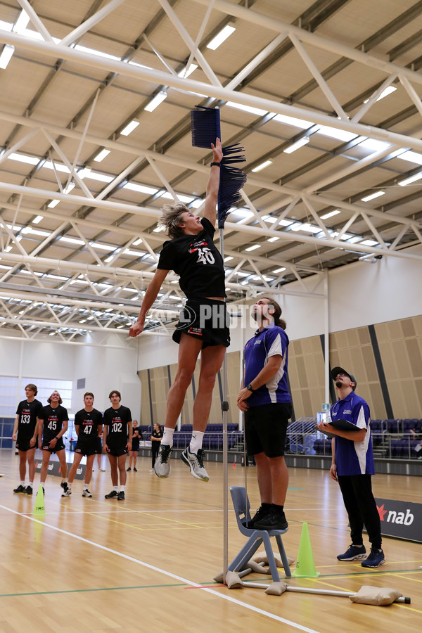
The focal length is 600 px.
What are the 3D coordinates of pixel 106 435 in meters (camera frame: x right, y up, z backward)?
(-2.09, -2.38, -11.88)

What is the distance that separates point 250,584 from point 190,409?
1285 inches

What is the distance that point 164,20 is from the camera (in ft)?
37.7

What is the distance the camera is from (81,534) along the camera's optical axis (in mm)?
7477

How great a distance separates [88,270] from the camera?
23906 mm

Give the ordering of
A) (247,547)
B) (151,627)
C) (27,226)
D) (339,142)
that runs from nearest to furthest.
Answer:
(151,627) < (247,547) < (339,142) < (27,226)

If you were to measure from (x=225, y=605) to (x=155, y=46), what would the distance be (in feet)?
36.4

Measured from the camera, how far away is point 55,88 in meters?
14.2

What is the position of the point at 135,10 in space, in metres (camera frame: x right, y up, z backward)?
(-1.44, 5.85, -11.38)

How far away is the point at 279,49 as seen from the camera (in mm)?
12320

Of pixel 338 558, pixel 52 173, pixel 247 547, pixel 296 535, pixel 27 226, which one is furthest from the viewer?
pixel 27 226

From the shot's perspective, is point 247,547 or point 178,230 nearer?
point 178,230

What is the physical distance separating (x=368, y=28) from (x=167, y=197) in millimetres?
10099

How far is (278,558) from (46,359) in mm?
41285

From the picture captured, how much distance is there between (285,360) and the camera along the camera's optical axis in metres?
5.32

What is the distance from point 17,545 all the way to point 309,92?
1120 cm

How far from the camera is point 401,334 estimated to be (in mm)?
23500

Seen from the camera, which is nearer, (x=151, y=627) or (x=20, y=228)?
(x=151, y=627)

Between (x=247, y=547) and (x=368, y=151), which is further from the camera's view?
(x=368, y=151)

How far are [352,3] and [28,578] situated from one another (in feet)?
34.9

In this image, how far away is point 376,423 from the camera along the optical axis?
2394 centimetres

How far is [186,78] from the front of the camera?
1018 cm

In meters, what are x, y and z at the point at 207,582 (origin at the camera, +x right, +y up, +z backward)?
(-0.03, -2.32, -5.18)
